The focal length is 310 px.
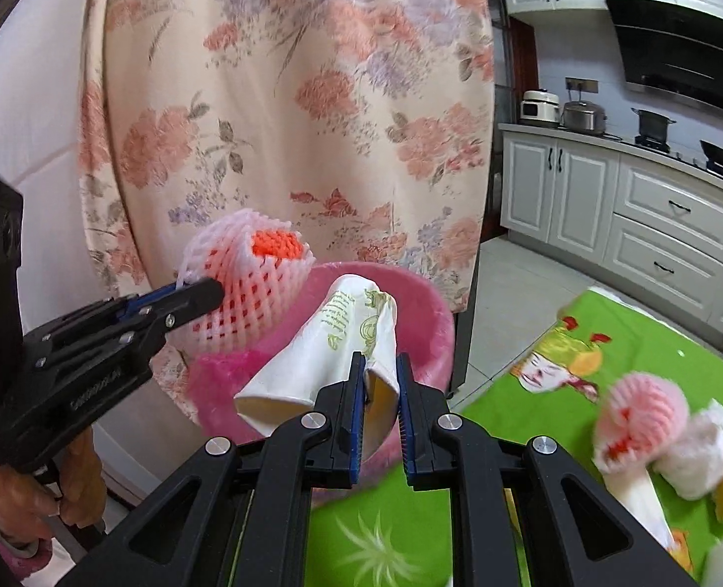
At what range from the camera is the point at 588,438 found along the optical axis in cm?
19.2

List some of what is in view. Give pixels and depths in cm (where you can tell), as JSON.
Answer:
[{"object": "pink bin", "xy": [425, 318]}, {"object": "floral cloth curtain", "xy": [296, 109], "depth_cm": 34.9}, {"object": "crumpled paper cup", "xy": [326, 357], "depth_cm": 12.5}]

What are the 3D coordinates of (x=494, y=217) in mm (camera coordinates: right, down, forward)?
(936, -539, 1974)

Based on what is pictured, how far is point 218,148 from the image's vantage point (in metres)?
0.325

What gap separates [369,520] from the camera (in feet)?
0.596

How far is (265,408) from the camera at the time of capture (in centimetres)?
11.4

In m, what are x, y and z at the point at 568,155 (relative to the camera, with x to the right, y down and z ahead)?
(1.099, -0.737, 1.239)

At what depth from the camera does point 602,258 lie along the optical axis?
4.198 ft

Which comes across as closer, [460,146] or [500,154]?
[460,146]

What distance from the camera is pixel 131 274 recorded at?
30.3 centimetres

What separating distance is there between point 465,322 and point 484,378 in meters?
0.394

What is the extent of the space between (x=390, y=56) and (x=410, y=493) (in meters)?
0.541

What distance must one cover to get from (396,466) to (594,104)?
6.860ft

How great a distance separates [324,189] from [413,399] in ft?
1.214

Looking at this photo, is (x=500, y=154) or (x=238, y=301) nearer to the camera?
(x=238, y=301)

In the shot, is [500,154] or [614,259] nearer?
[614,259]

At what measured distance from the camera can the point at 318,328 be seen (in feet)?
0.434

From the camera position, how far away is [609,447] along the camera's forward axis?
0.146 meters
